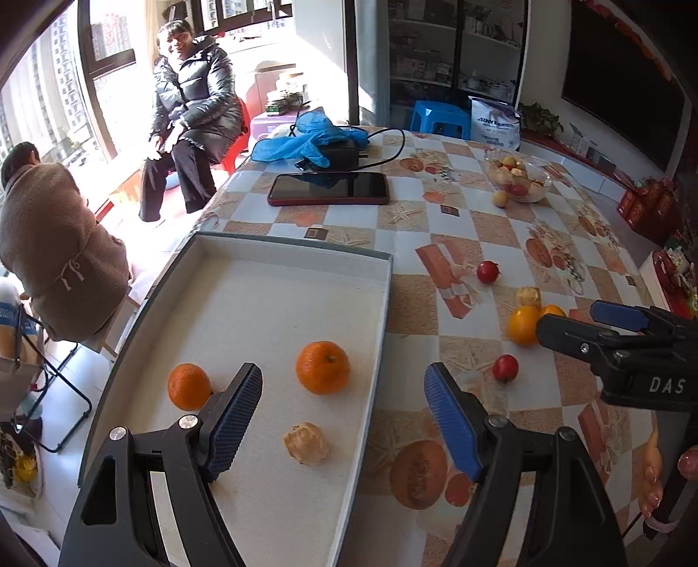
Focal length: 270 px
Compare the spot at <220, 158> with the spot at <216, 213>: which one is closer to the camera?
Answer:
spot at <216, 213>
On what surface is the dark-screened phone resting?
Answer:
The phone is resting on the table covered with a patterned cloth.
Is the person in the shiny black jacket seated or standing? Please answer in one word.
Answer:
Seated
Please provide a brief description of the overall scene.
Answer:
The scene shows a sunlit room with a table covered by a checked, patterned cloth, on which there are a white tray, several small fruits and various other items. Two people are near the windows on the left, and a large dark screen hangs on the wall at the right. Black gripper parts with blue pads are visible in the foreground.
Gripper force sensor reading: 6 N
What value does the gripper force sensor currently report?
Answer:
It reports 6 N.
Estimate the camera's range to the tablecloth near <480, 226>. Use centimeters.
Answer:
30.1
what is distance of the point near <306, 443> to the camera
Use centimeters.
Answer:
14.5
